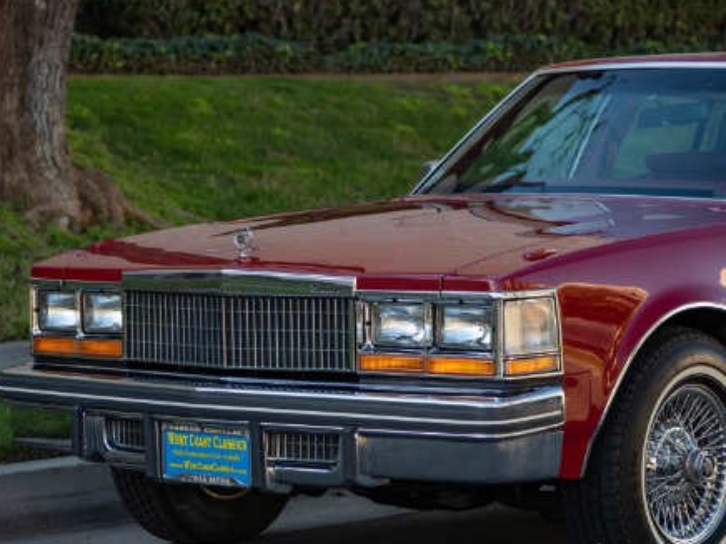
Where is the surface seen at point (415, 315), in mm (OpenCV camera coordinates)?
(148, 122, 5712)

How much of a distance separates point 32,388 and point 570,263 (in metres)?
1.77

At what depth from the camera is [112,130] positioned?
16.2m

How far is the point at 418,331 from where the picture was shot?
5708 mm

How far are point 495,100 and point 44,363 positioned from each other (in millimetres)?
13746

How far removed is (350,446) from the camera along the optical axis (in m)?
5.65

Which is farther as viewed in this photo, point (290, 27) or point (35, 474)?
point (290, 27)

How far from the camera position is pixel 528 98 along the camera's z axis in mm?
7797

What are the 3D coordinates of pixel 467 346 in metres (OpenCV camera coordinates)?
(0.29, 0.21, 5.65)

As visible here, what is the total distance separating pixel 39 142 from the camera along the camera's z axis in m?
13.3

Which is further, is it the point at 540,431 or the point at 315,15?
the point at 315,15

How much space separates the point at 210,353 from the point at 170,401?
200mm

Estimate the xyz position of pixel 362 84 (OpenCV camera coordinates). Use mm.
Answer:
(-8, -1800, 19395)

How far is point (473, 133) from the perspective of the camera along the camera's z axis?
7.81m

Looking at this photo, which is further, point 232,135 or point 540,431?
point 232,135

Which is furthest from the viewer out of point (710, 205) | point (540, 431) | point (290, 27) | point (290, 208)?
point (290, 27)

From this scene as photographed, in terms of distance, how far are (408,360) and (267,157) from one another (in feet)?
35.7

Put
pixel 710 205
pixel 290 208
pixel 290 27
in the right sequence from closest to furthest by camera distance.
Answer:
1. pixel 710 205
2. pixel 290 208
3. pixel 290 27

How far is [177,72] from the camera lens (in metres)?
18.9

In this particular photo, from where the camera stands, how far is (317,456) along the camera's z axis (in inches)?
226

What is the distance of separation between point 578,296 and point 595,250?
0.20 metres

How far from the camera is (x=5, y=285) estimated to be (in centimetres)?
1201

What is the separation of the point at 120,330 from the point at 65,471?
4.91 ft
